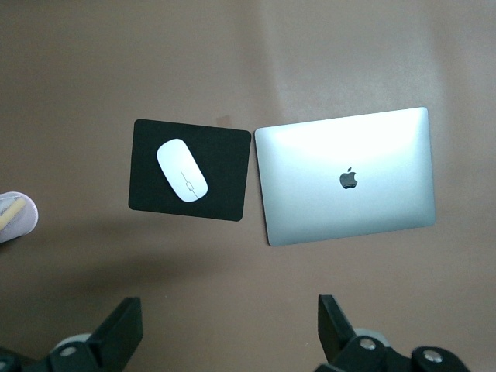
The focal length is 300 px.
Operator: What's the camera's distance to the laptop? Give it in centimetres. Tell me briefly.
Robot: The camera is 52.5 cm from the laptop.
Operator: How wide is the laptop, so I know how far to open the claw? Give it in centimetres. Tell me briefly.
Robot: It's about 20.8 cm across.
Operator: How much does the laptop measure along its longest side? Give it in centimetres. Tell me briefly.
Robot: Roughly 30.1 cm.
